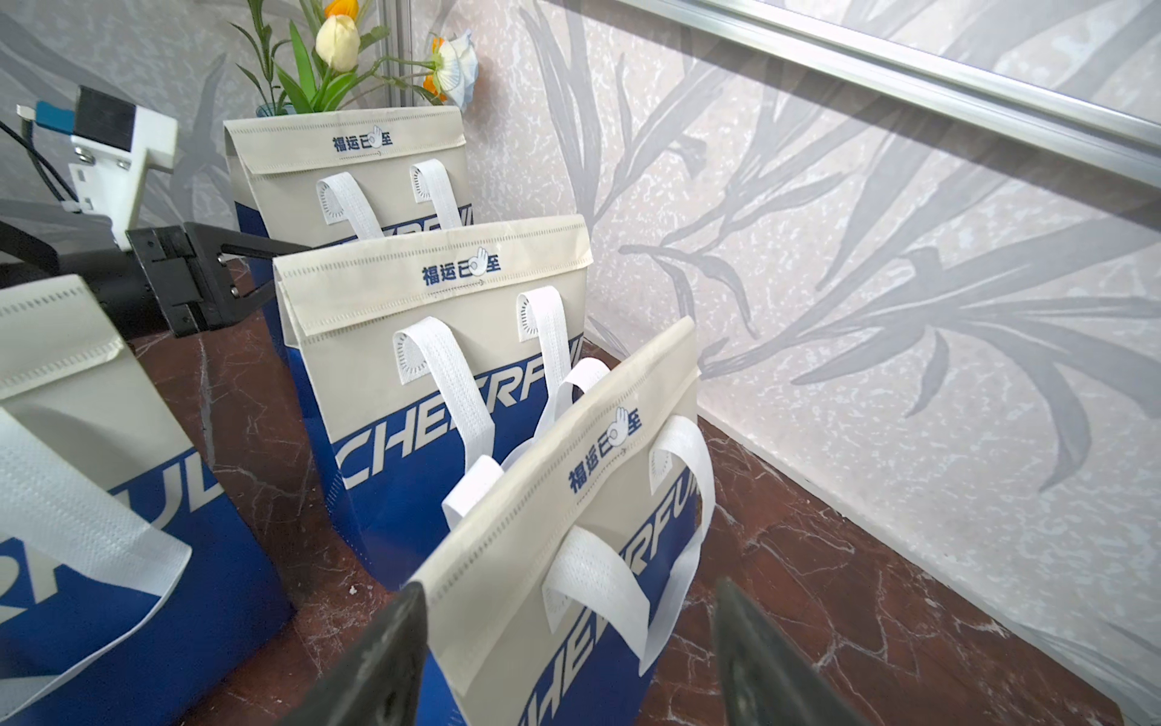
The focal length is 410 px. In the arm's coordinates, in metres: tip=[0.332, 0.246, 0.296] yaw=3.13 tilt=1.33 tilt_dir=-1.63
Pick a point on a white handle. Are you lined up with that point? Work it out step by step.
White handle: at (590, 576)
Where the gripper would land if lowered straight down: (522, 703)
Gap right in the image ≈ 0.022 m
Gap up in the image ≈ 0.035 m
Image right, in the arm's axes = (cos(yaw), sin(yaw)) = (cos(3.13), sin(3.13)) = (-1.000, 0.012)
Image up, in the arm's axes = (-sin(yaw), cos(yaw)) = (-0.012, -1.000)
Move = gap right · image right + gap up · image up = 0.022 · (-1.000, 0.012) + 0.035 · (-0.012, -1.000) = (-0.022, -0.035) m
New position = tip + move = (0.332, 0.246) + (-0.022, -0.035) = (0.310, 0.211) m
Length of the move = √((-0.022)² + (-0.035)²) = 0.041 m
Lined up (within 0.02 m)? 0.041 ≥ 0.02, so no
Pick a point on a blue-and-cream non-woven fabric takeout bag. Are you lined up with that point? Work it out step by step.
Blue-and-cream non-woven fabric takeout bag: at (336, 177)
Where the gripper would land if lowered straight down: (522, 703)
Gap right in the image ≈ -0.189 m
Gap up in the image ≈ 0.306 m
Image right, in the arm's axes = (cos(yaw), sin(yaw)) = (cos(3.13), sin(3.13)) = (-1.000, 0.012)
Image up, in the arm's axes = (-sin(yaw), cos(yaw)) = (-0.012, -1.000)
Move = gap right · image right + gap up · image up = -0.189 · (-1.000, 0.012) + 0.306 · (-0.012, -1.000) = (0.185, -0.308) m
New position = tip + move = (0.332, 0.246) + (0.185, -0.308) = (0.517, -0.062) m
Length of the move = √(0.185² + (-0.308)²) = 0.359 m
Lined up (within 0.02 m)? 0.359 ≥ 0.02, so no
